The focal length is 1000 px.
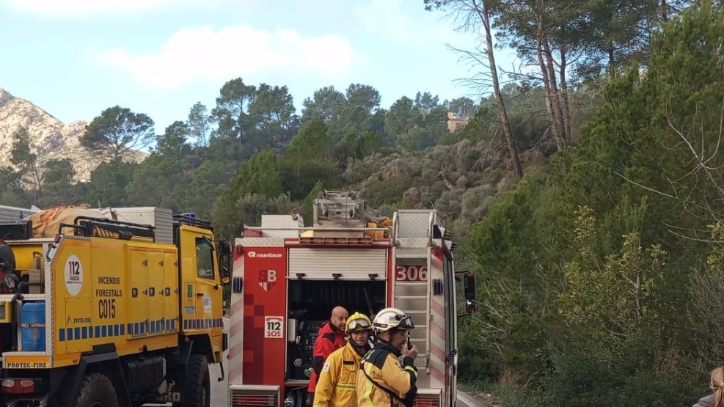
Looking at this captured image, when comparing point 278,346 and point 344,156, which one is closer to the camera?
point 278,346

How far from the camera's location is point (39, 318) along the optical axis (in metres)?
9.66

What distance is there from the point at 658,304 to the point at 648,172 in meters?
3.87

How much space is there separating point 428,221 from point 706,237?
8.27 m

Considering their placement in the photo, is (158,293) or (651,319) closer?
(158,293)

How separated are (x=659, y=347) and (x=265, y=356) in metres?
7.17

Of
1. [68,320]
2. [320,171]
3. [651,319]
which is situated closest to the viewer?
[68,320]

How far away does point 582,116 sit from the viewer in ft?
130

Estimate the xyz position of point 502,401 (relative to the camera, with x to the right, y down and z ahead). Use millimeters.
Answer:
(2814, 3958, 19740)

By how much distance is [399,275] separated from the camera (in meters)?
11.5

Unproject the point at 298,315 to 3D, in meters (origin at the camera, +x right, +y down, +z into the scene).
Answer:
(-0.79, 1.40, 12.33)

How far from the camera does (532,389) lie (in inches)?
802

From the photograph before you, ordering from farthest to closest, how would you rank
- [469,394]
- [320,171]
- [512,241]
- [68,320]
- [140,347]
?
[320,171], [512,241], [469,394], [140,347], [68,320]

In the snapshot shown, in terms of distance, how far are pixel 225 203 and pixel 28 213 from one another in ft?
149

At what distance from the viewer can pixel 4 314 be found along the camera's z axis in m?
9.73

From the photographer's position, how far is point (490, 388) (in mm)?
22279

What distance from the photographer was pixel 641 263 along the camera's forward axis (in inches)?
678

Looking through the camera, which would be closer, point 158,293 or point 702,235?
point 158,293

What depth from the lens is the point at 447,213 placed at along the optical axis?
5146cm

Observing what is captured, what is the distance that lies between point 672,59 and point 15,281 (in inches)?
548

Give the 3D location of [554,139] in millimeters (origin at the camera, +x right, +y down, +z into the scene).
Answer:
(8637, -2852, 45014)

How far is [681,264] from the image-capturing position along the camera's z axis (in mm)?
16472

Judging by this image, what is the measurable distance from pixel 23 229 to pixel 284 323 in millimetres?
3086
